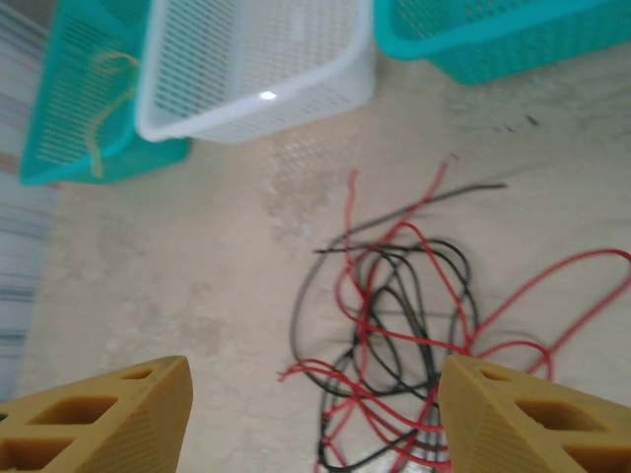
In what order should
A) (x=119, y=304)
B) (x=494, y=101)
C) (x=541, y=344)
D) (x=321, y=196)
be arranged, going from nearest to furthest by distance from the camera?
(x=541, y=344) → (x=494, y=101) → (x=321, y=196) → (x=119, y=304)

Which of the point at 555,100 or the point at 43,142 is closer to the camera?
the point at 555,100

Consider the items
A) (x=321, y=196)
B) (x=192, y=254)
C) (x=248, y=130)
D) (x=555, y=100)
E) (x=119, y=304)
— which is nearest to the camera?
(x=555, y=100)

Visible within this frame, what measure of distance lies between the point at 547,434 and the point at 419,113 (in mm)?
332

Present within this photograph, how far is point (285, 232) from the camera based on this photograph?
404 millimetres

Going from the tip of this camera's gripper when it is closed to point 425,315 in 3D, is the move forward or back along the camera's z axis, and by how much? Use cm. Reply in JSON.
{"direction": "forward", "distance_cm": 21.7}

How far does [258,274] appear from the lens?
1.343 ft

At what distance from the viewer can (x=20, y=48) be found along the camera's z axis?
0.722m

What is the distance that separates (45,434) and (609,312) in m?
0.303

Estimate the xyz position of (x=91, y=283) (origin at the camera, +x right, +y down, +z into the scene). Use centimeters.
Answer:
(-32.8, 7.3, 57.1)

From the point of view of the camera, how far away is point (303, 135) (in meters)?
0.422

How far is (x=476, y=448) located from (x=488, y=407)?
11 millimetres

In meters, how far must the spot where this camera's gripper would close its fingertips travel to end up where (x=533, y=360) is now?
0.235

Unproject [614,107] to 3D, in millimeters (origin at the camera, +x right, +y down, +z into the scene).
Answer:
(216, -90, 276)

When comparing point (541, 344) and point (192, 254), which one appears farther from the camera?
point (192, 254)

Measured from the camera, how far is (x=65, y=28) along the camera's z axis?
608 mm

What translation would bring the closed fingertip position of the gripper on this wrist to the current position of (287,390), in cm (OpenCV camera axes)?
(-2.5, 11.2, 26.6)

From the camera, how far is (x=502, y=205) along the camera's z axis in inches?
11.80

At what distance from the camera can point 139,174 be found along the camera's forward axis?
568 millimetres

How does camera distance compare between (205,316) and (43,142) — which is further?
(43,142)

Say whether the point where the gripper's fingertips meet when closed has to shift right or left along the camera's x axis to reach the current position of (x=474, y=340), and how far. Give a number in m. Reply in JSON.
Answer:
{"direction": "right", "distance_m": 0.119}

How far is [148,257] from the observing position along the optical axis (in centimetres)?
51.3

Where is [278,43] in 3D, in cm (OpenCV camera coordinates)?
(-4.2, -23.0, 46.7)

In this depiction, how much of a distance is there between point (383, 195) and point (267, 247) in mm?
135

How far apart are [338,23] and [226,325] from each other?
1.153ft

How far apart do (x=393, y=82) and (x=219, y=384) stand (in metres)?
0.353

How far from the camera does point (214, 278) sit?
1.449 ft
